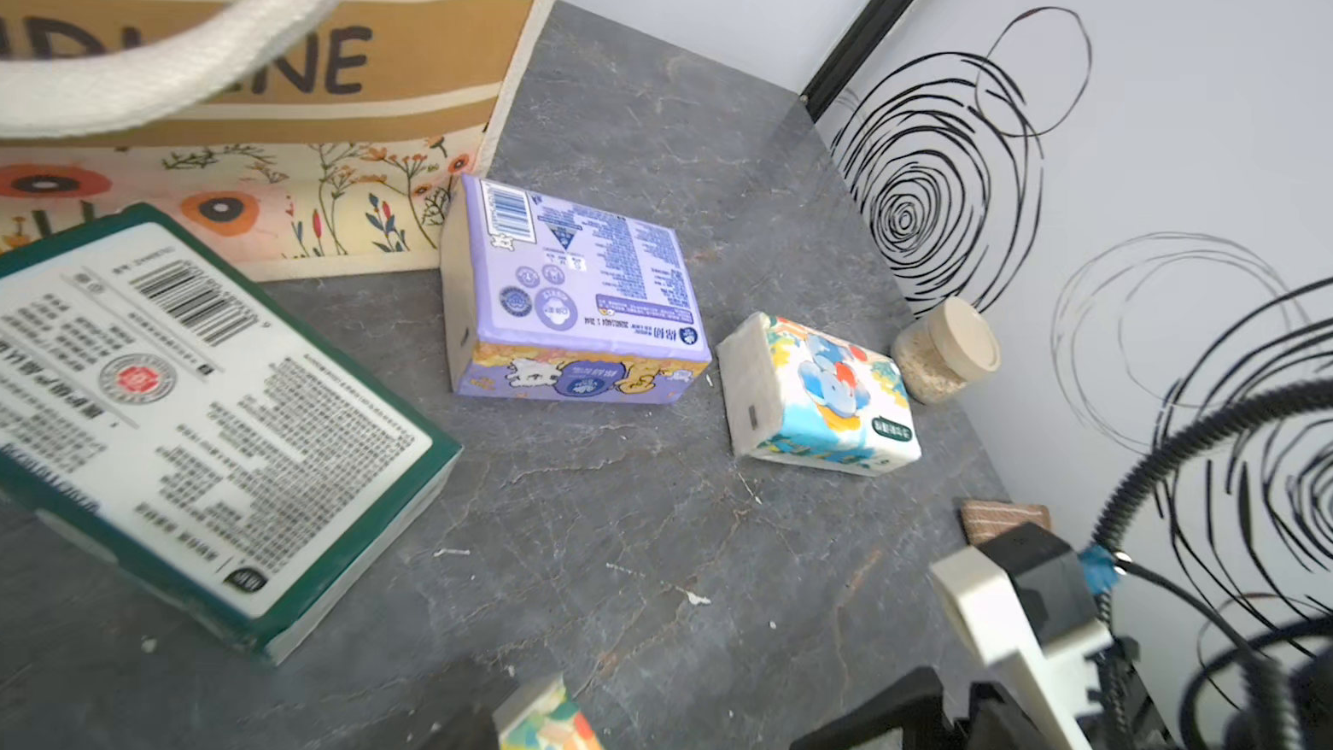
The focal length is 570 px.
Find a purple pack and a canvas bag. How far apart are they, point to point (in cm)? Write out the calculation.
Purple pack: pixel (574, 319), depth: about 29.7 cm
Canvas bag: pixel (306, 169), depth: about 25.4 cm
Offset across the image: about 12.0 cm
Depth offset = 29.7 - 25.4 = 4.3 cm
Distance = sqrt(offset across the image^2 + depth offset^2) = sqrt(12.0^2 + 4.3^2) = 12.7 cm
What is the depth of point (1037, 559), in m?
0.205
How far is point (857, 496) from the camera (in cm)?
46.0
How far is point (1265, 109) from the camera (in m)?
0.479
